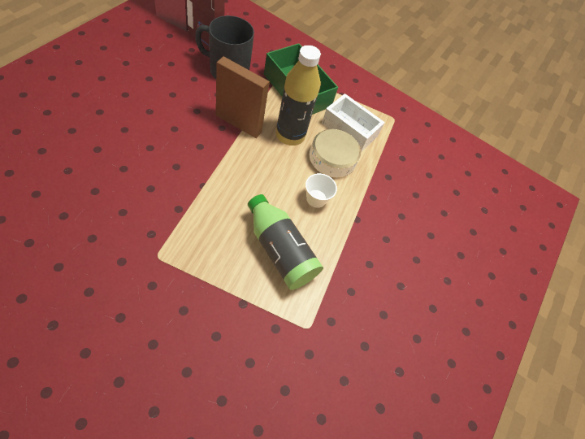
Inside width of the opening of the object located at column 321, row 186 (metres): 0.047
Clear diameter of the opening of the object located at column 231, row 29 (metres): 0.075
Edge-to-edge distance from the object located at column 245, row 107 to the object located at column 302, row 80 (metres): 0.025
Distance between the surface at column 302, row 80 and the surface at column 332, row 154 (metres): 0.135
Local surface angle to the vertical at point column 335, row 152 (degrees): 90
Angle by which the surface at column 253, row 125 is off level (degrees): 90
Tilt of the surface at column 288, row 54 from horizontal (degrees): 90
